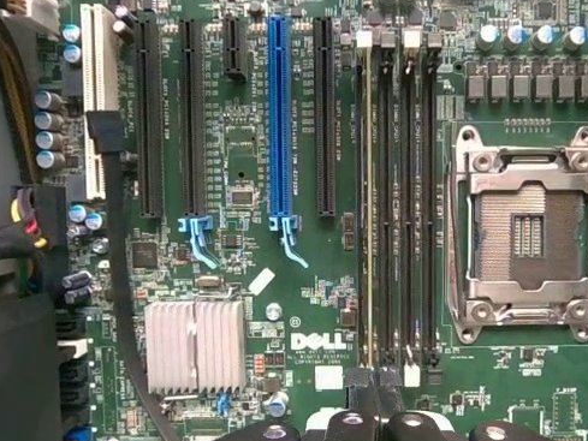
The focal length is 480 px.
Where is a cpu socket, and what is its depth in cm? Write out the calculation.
Pixel: (527, 209)
Endpoints: (526, 148), (526, 325)
Apparent span = 325 - 148 = 177 px
Physical span ≈ 8.3 cm
Depth = focal length · physical span / apparent span = 480 · 8.3 / 177 = 22.5 cm
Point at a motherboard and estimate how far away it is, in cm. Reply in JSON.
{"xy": [444, 266], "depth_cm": 22.5}
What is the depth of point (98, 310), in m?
0.229
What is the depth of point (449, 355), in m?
0.229
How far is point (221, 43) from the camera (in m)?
0.222
